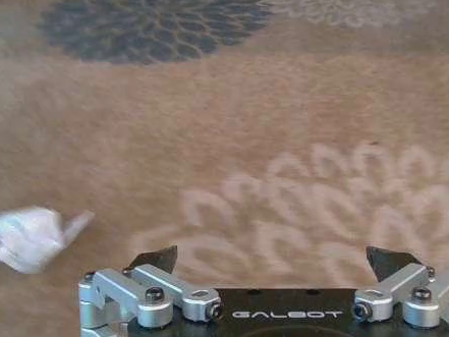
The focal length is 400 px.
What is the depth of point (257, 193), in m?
0.362
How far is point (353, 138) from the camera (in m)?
0.421
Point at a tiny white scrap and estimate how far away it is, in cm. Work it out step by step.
Position in the image: (30, 236)
Endpoints: (40, 207), (40, 270)
Apparent size = 270 - 207 = 63 px
Physical size ≈ 4.8 cm
Depth = focal length * physical size / apparent size = 400 * 4.8 / 63 = 30.5 cm
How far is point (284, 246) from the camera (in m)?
0.319
